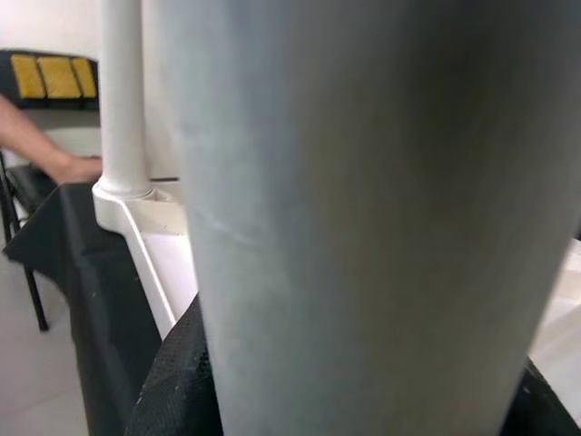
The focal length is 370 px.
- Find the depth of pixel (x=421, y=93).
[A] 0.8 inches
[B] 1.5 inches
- B
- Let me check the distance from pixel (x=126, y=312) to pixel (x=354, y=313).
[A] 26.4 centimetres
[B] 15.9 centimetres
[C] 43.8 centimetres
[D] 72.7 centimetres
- A
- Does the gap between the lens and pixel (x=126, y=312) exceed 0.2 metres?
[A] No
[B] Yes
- B
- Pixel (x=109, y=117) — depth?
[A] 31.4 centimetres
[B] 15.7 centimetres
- A
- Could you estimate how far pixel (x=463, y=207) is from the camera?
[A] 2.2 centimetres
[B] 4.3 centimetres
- B
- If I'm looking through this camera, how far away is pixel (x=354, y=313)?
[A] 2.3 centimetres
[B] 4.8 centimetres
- B
